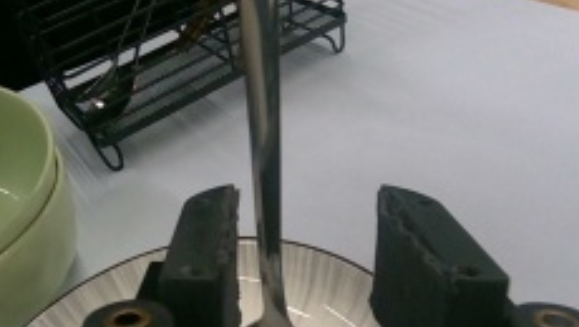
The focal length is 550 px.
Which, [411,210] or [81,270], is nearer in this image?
[411,210]

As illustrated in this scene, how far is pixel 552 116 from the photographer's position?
33.2 centimetres

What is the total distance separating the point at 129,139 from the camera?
37.2 cm

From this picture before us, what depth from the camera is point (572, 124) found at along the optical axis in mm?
324

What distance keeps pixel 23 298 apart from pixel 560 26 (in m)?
0.394

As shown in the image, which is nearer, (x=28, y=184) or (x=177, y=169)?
(x=28, y=184)

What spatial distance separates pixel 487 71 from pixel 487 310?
1.090ft

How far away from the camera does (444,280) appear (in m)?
0.075

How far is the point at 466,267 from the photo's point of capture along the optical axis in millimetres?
77

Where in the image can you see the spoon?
(265,277)

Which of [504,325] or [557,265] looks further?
[557,265]

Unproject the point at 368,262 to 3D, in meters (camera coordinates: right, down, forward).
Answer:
(0.038, 0.048, 0.262)

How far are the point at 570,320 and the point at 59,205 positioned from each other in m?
0.217

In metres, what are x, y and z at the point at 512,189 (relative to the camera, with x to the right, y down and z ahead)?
(0.115, 0.014, 0.289)

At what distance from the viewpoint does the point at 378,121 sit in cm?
35.1

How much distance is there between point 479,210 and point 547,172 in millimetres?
47

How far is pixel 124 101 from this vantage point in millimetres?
331

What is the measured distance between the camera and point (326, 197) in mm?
303
